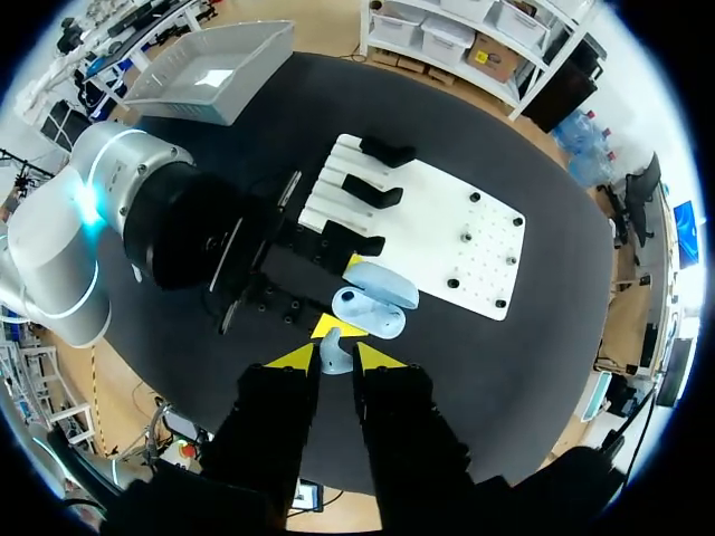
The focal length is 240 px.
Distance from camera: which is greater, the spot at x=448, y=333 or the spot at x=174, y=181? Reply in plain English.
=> Of the spot at x=448, y=333 and the spot at x=174, y=181, the one with the larger depth is the spot at x=448, y=333.
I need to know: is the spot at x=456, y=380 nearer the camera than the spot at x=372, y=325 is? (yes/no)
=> No
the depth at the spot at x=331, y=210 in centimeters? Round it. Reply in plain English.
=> Looking through the camera, the spot at x=331, y=210 is about 27 cm away.
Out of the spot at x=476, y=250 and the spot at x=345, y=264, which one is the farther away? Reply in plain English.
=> Of the spot at x=476, y=250 and the spot at x=345, y=264, the one sitting further away is the spot at x=476, y=250.
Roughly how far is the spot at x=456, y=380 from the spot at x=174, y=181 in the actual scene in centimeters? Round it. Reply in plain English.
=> In the real scene, the spot at x=456, y=380 and the spot at x=174, y=181 are separated by 34 cm, point to point.
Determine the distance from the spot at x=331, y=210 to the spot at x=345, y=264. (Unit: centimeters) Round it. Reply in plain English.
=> A straight line from the spot at x=331, y=210 to the spot at x=345, y=264 would be 14 cm long.
